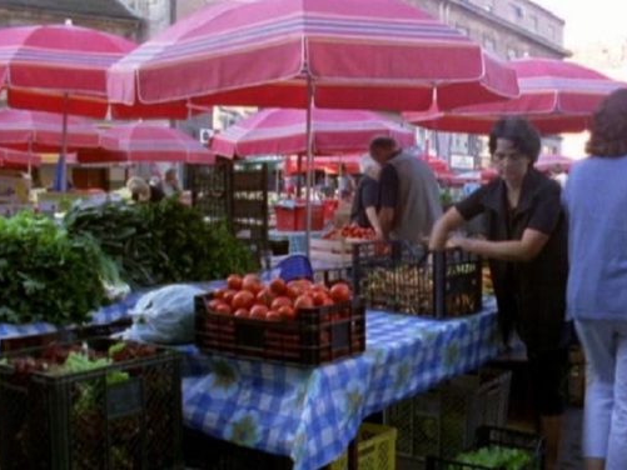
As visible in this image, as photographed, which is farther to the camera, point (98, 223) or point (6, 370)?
point (98, 223)

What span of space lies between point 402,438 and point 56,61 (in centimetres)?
409

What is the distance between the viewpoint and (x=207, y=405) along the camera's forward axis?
3.77 m

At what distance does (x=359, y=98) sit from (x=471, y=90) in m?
1.48

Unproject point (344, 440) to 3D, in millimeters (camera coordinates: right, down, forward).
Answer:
(131, 862, 3580)

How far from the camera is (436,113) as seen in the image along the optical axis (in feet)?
27.2

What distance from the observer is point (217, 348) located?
375cm

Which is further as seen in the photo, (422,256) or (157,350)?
(422,256)

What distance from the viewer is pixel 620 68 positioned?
59.5 m

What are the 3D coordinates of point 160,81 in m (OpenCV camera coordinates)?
(-0.83, -0.83, 4.66)

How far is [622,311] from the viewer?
383cm

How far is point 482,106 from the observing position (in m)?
8.59

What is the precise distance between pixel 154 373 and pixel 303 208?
323 inches

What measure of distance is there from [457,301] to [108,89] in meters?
2.49

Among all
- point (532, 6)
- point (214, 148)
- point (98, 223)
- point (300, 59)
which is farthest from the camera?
point (532, 6)

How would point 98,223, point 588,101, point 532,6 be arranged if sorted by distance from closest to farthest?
1. point 98,223
2. point 588,101
3. point 532,6

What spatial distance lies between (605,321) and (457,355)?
2.82ft

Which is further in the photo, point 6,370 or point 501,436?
point 501,436

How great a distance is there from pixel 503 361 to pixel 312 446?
2.76 meters

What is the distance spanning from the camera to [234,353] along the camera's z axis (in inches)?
144

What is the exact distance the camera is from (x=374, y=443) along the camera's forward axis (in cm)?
427

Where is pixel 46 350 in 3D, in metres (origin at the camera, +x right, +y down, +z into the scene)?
(-1.15, 0.50, 3.72)

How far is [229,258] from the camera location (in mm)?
5794
